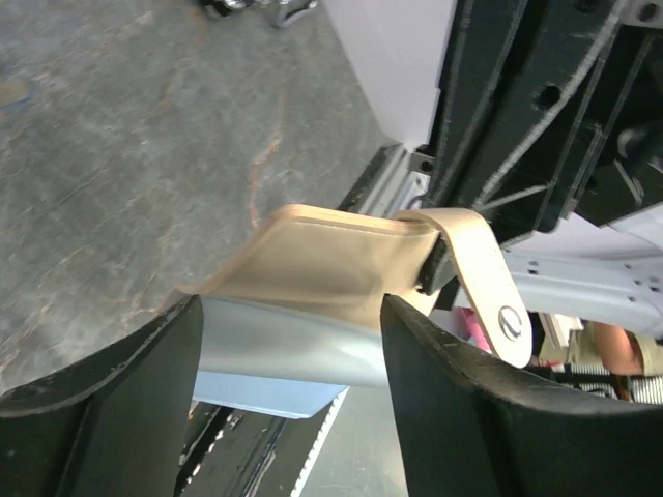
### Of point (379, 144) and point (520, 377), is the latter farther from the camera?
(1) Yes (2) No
2

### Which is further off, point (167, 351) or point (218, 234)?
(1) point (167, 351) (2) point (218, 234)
2

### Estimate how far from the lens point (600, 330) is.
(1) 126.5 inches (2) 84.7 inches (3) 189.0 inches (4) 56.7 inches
4

